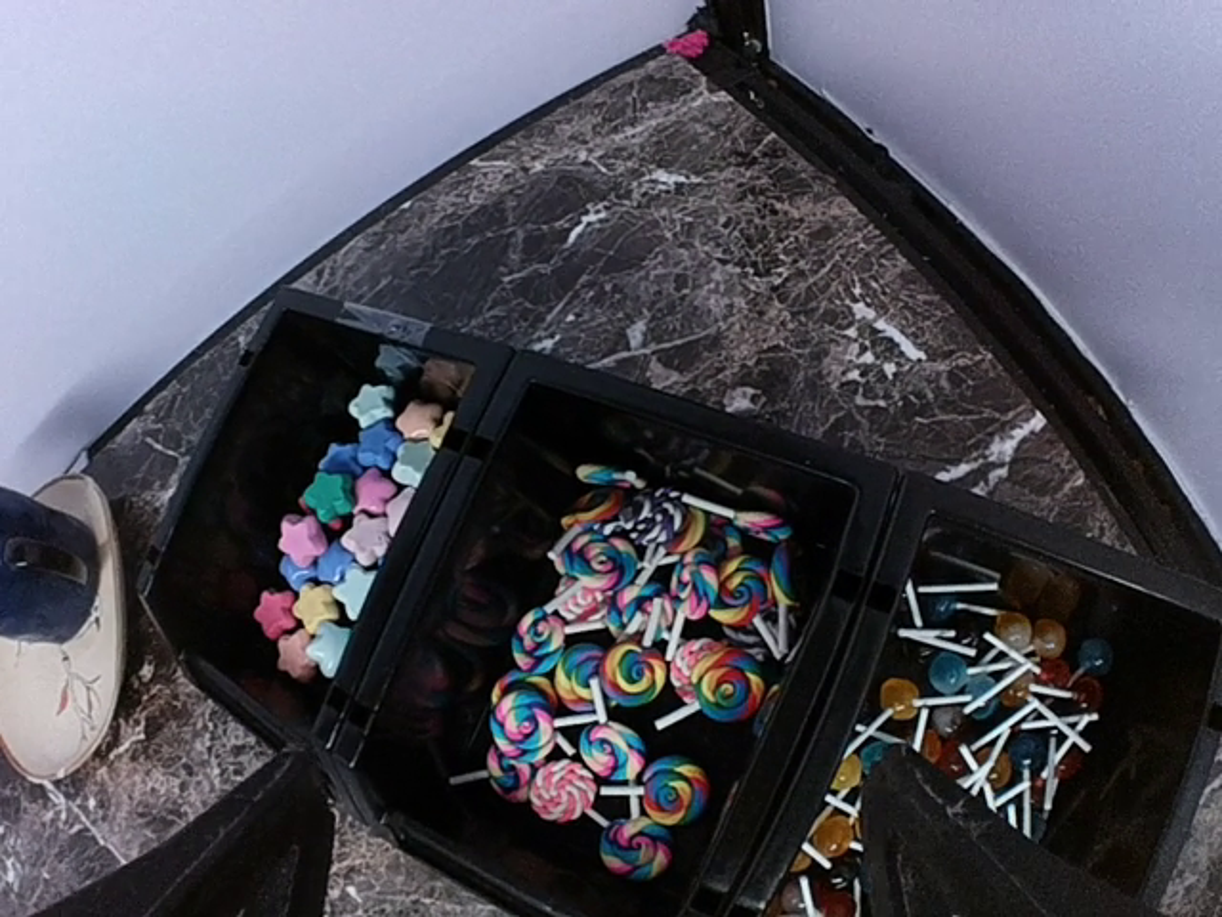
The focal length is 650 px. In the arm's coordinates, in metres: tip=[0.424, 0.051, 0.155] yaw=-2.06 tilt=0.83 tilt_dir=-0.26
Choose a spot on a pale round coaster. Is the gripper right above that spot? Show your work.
Pale round coaster: at (62, 688)
Where the gripper would land: (691, 735)
Error right in the image ≈ -0.383 m
Error up in the image ≈ -0.014 m (measured in the arm's xy plane; from this camera angle, the point appears above the landing spot)
Image right, in the arm's axes = (cos(yaw), sin(yaw)) = (cos(-2.06), sin(-2.06)) = (-0.470, -0.883)
Image up, in the arm's axes = (-sin(yaw), cos(yaw)) = (0.883, -0.470)
Move = error right · image right + error up · image up = -0.383 · (-0.470, -0.883) + (-0.014) · (0.883, -0.470) = (0.168, 0.345) m
New position = tip + move = (0.424, 0.051) + (0.168, 0.345) = (0.592, 0.396) m
Length of the move = √(0.168² + 0.345²) = 0.384 m
Lined up (within 0.02 m)? 0.384 ≥ 0.02, so no
